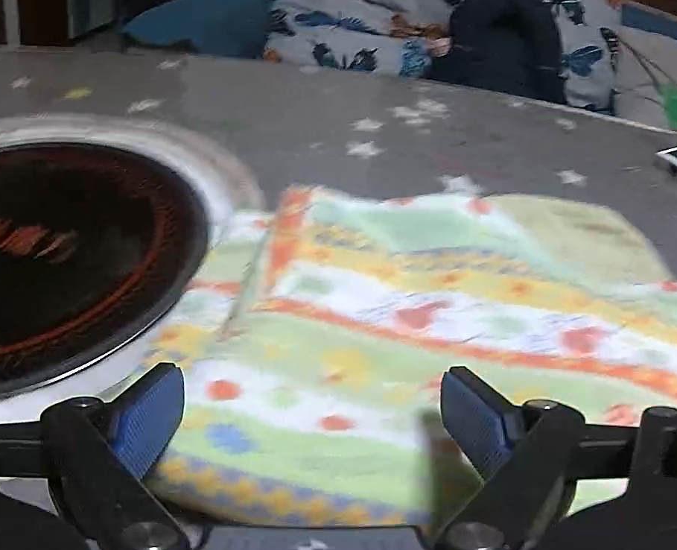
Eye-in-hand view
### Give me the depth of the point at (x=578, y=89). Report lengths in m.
1.501 metres

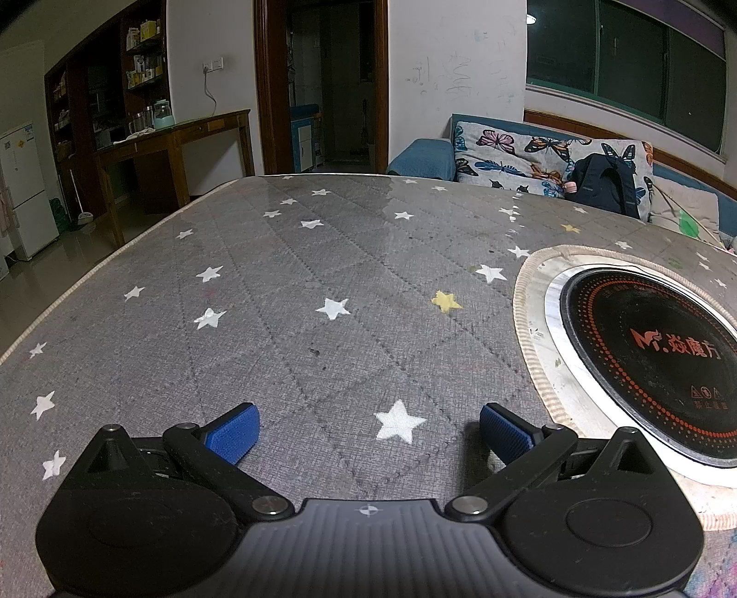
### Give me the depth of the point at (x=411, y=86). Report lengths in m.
1.516 metres

